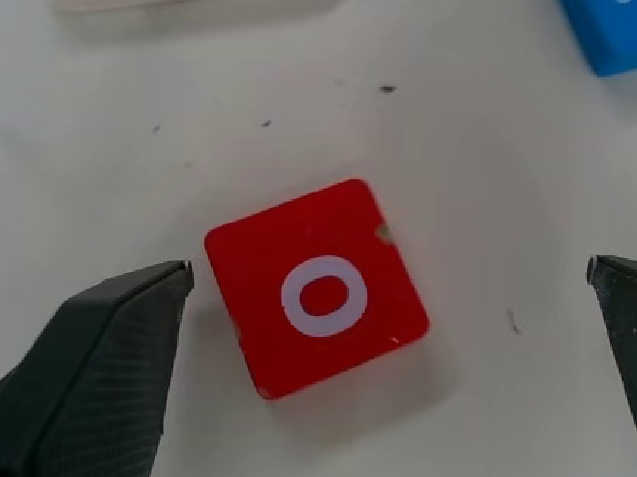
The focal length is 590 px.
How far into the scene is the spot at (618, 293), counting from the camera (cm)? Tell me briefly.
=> Its depth is about 9.2 centimetres.
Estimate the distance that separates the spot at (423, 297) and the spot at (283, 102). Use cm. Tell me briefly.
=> Looks like 5.2 centimetres.
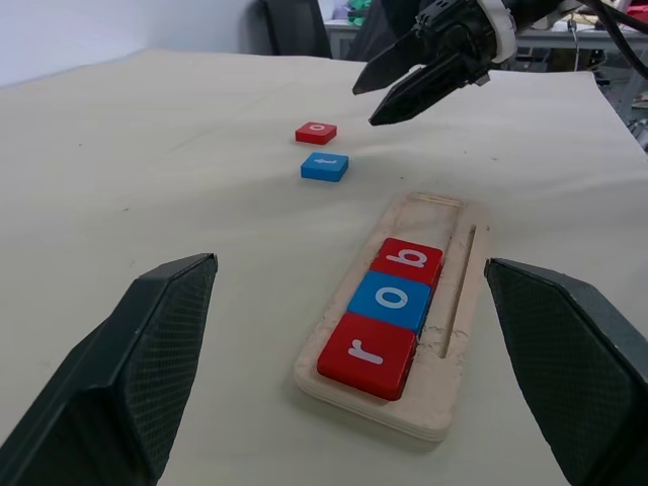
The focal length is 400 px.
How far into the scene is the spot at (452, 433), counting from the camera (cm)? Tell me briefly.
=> Its depth is about 14.1 centimetres.
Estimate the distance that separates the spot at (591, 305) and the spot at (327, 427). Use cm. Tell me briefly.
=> Looks like 10.4 centimetres.
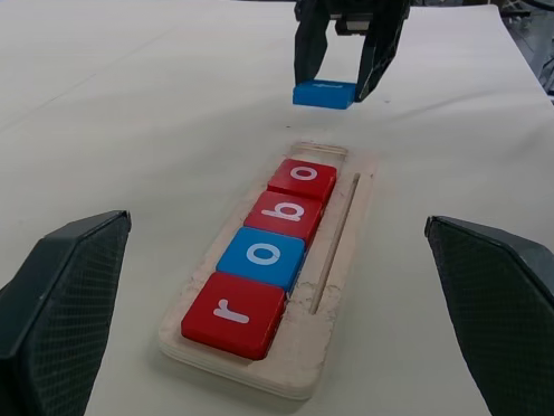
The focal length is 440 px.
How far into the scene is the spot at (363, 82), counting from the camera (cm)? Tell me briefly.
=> Its depth is about 26.9 centimetres.
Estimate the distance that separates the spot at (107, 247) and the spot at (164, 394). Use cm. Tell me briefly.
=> Looks like 8.8 centimetres.
